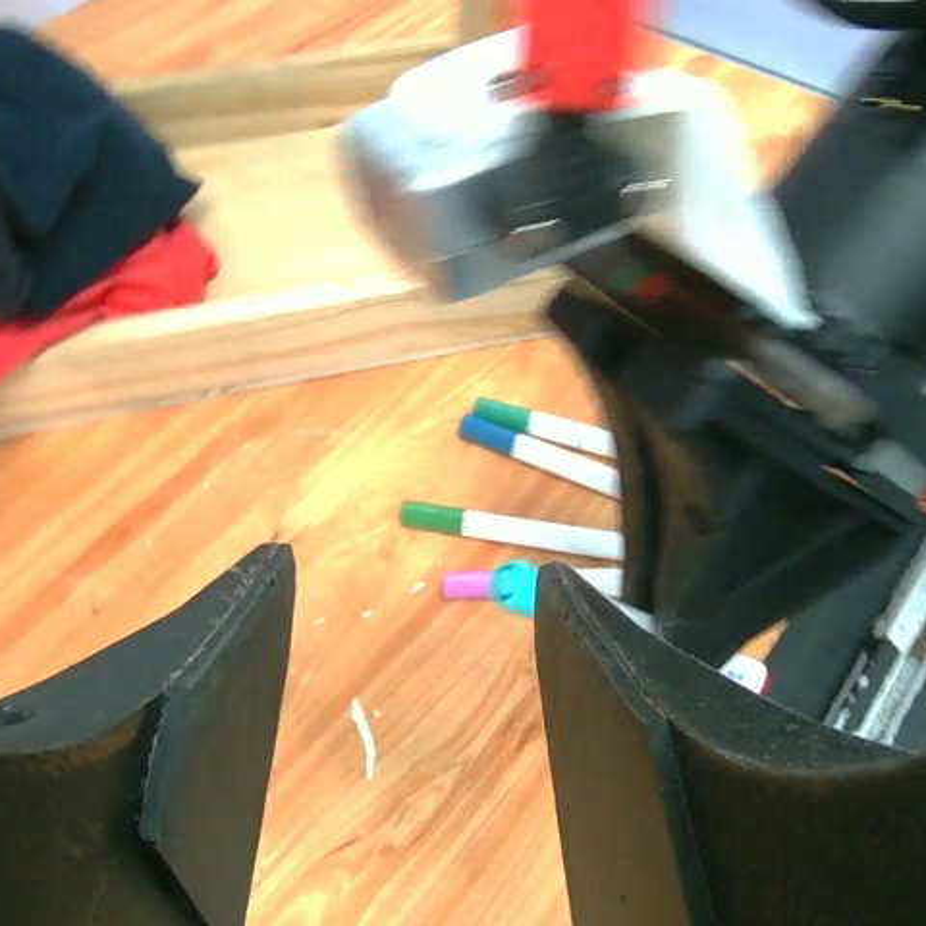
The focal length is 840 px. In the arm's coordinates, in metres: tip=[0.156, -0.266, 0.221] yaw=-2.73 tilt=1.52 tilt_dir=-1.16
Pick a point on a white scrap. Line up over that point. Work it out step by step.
White scrap: pixel (357, 714)
Where the gripper would land: (432, 853)
Error right in the picture ~ -0.031 m
Error up in the picture ~ 0.053 m
Picture right, in the arm's axes = (cos(yaw), sin(yaw)) = (cos(-2.73), sin(-2.73)) = (-0.916, -0.400)
Picture up, in the arm's axes = (-sin(yaw), cos(yaw)) = (0.400, -0.916)
Move = error right * picture right + error up * picture up = -0.031 * (-0.916, -0.400) + 0.053 * (0.400, -0.916) = (0.050, -0.036) m
New position = tip + move = (0.156, -0.266) + (0.050, -0.036) = (0.206, -0.302) m
Length of the move = sqrt(0.050**2 + (-0.036)**2) = 0.062 m
Already lined up (within 0.02 m)? 0.062 >= 0.02, so no
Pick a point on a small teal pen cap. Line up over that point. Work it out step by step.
Small teal pen cap: pixel (506, 579)
Where the gripper would land: (432, 853)
Error right in the picture ~ 0.032 m
Error up in the picture ~ 0.113 m
Picture right, in the arm's axes = (cos(yaw), sin(yaw)) = (cos(-2.73), sin(-2.73)) = (-0.916, -0.400)
Picture up, in the arm's axes = (-sin(yaw), cos(yaw)) = (0.400, -0.916)
Move = error right * picture right + error up * picture up = 0.032 * (-0.916, -0.400) + 0.113 * (0.400, -0.916) = (0.016, -0.116) m
New position = tip + move = (0.156, -0.266) + (0.016, -0.116) = (0.172, -0.382) m
Length of the move = sqrt(0.016**2 + (-0.116)**2) = 0.117 m
Already lined up (within 0.02 m)? 0.117 >= 0.02, so no
